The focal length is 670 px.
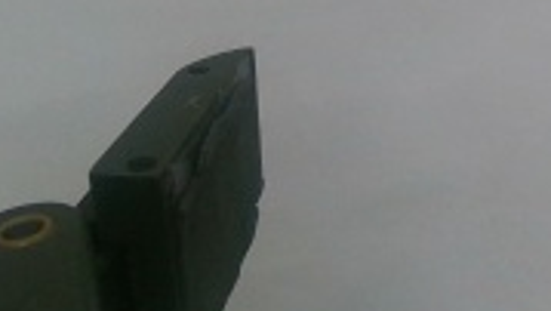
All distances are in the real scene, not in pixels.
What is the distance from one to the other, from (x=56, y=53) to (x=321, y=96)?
0.064 meters

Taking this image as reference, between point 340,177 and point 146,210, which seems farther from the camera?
point 340,177

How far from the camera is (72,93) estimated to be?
16.4 cm

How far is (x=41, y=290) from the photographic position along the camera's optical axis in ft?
0.214

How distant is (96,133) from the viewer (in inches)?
6.25

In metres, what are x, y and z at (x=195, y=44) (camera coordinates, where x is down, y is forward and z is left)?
(-0.028, 0.172, 0.019)

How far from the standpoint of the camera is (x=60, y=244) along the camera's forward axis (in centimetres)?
7.2

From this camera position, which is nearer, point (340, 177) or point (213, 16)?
point (340, 177)

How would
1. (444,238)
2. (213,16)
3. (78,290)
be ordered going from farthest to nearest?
(213,16) > (444,238) > (78,290)

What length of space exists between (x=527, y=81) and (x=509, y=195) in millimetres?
35

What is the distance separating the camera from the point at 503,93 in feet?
0.544

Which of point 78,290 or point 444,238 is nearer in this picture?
point 78,290

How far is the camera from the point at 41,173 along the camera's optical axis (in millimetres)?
154

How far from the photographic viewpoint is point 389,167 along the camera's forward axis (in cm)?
15.6

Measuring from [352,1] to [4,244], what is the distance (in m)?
0.128

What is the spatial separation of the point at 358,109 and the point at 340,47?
0.019m

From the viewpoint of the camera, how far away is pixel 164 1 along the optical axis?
0.178 meters

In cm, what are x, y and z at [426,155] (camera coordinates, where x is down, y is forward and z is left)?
(0.0, 15.7, -3.6)

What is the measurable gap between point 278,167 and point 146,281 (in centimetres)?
8.2

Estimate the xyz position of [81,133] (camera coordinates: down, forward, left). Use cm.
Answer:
(-0.5, 15.9, 4.2)

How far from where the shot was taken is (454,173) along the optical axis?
15.5 cm

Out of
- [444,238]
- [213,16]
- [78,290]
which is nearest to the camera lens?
[78,290]
